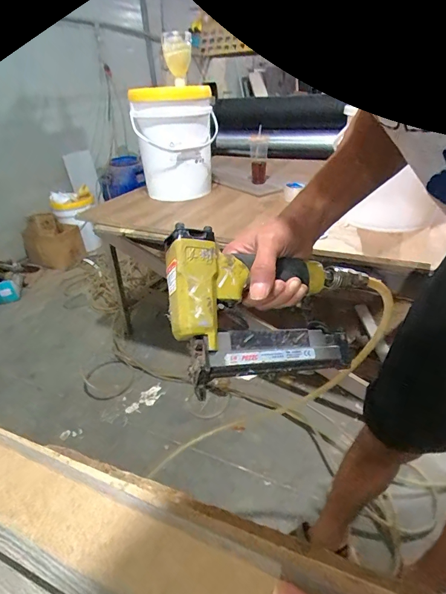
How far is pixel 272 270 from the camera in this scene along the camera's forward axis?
1.077 feet

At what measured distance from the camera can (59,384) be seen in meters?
1.45

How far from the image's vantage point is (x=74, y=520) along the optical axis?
17.5 cm

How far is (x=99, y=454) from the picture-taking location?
1.19 meters

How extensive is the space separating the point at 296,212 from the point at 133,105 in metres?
1.09

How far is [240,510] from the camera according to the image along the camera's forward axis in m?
1.01

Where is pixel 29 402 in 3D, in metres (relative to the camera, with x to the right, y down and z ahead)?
(-0.768, 0.421, 1.383)

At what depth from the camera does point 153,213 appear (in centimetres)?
128.2

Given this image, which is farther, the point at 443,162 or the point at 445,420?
the point at 445,420

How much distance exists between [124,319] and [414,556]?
1398 millimetres

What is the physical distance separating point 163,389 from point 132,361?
0.24 metres

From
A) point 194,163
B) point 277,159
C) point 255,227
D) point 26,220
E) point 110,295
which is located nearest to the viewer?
point 255,227

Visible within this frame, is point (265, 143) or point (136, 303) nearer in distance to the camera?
point (265, 143)

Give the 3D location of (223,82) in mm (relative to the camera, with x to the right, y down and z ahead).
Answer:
(2, -1487, 2413)

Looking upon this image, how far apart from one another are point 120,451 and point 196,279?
3.657 ft

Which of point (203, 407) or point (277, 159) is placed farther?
point (277, 159)

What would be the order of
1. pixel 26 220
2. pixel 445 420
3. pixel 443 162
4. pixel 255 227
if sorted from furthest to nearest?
pixel 26 220
pixel 255 227
pixel 445 420
pixel 443 162

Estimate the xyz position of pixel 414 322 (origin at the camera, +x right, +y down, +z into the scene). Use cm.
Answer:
(30.3, 4.0, 55.0)

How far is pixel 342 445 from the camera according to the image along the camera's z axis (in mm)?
1176

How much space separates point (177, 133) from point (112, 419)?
3.549 ft

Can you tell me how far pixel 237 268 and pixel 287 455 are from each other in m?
0.95

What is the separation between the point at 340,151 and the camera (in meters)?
0.40

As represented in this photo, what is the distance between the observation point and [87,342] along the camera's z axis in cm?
170.9
